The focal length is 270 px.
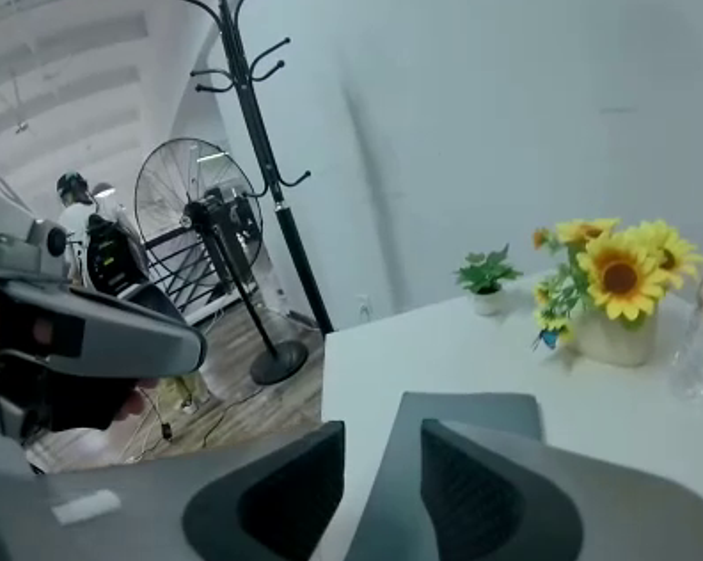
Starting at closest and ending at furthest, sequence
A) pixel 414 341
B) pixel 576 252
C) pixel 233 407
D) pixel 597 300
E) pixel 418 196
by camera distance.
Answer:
pixel 597 300
pixel 576 252
pixel 414 341
pixel 418 196
pixel 233 407

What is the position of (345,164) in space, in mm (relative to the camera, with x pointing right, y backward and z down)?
(-30, -1030, -464)

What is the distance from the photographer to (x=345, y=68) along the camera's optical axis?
0.823 meters

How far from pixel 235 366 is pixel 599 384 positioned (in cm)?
205.3

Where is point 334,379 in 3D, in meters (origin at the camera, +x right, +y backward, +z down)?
(-0.026, -0.382, 0.145)

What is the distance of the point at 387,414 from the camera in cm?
29.7

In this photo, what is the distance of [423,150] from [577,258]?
651mm

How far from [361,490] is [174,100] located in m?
3.240

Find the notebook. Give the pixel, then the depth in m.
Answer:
(473, 412), 0.239 m

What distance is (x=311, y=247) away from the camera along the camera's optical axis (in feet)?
4.845

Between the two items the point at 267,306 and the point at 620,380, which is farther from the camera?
the point at 267,306

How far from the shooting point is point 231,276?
4.902 ft

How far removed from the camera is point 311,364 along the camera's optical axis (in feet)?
5.384

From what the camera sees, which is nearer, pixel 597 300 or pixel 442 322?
pixel 597 300

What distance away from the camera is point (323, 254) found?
4.669ft

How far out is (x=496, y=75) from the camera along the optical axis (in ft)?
1.697

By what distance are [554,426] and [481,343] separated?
0.541 feet

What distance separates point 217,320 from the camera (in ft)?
8.959
